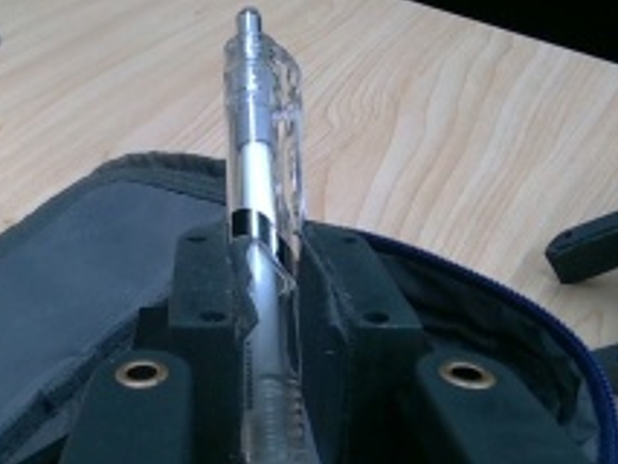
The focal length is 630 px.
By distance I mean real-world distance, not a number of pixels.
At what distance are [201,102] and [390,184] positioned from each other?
0.117 meters

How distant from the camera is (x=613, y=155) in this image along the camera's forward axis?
14.45 inches

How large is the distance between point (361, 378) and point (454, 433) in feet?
0.052

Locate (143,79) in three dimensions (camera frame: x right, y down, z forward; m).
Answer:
(-0.099, -0.091, 0.367)

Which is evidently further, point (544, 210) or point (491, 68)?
point (491, 68)

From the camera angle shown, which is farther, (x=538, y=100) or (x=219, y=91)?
(x=538, y=100)

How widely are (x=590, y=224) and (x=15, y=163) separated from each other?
262 millimetres

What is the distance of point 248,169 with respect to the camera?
0.400 feet

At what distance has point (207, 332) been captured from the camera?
0.076 metres

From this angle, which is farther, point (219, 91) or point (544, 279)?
point (219, 91)

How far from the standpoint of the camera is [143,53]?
1.276ft

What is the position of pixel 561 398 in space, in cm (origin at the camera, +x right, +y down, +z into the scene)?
(7.6, 5.1, 20.7)

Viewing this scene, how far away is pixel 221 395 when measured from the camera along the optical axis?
0.078m

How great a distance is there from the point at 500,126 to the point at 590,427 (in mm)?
221

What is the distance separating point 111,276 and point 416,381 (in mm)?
159

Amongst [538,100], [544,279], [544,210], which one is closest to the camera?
[544,279]

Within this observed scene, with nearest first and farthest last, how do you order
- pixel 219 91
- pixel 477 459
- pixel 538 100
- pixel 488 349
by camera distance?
pixel 477 459 → pixel 488 349 → pixel 219 91 → pixel 538 100

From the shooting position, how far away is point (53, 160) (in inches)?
11.90

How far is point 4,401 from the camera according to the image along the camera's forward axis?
17.1 centimetres

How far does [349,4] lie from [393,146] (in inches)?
6.78

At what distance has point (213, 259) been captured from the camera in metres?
0.093

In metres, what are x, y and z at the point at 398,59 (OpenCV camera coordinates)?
(0.055, -0.110, 0.418)

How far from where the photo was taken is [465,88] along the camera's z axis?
40.1 cm
